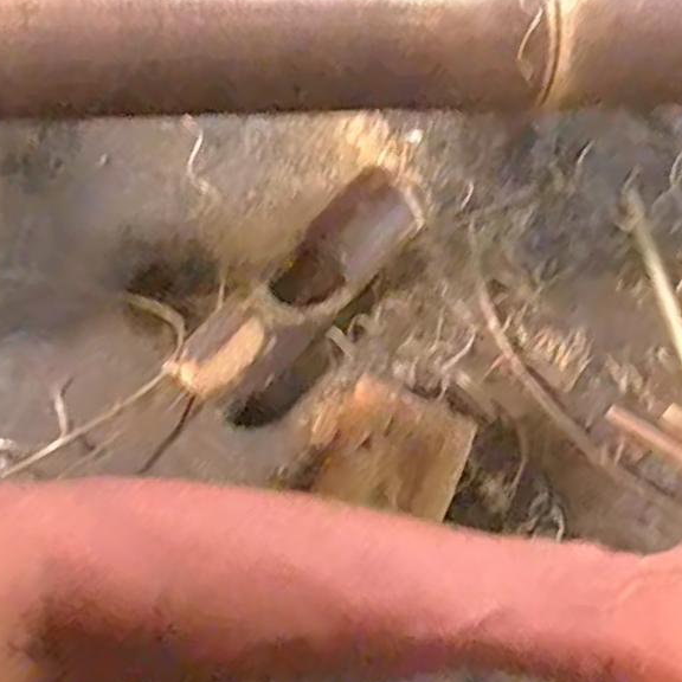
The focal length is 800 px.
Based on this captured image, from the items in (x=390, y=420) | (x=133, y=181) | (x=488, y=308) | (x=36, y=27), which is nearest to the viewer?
(x=36, y=27)

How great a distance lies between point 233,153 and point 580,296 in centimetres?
38.5

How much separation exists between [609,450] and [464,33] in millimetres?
427

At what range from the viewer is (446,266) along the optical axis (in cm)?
79.8

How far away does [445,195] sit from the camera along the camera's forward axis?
0.833 m

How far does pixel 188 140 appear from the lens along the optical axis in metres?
0.850

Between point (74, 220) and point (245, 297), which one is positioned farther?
point (74, 220)

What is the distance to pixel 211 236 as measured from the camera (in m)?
0.820

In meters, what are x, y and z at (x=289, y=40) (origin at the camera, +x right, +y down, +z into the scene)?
(-0.027, -0.169, 0.456)

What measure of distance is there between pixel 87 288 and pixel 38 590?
576 mm

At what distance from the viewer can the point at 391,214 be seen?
30.07 inches

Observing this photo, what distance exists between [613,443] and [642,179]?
0.301 meters

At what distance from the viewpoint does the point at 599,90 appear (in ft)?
1.555

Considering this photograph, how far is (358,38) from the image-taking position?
1.482ft

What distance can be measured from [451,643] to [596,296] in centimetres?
54.6

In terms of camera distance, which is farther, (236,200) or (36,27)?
(236,200)

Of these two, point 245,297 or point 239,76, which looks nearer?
point 239,76

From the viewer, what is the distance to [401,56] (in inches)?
17.93

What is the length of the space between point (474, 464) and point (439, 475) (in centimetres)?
4.4

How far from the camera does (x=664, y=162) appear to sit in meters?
0.841

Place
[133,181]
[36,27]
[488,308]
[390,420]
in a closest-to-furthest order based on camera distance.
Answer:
[36,27]
[390,420]
[488,308]
[133,181]

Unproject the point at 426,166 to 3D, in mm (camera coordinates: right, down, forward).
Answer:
(93, -185, 844)

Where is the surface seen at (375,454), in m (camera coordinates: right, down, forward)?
(0.033, 0.097, 0.693)
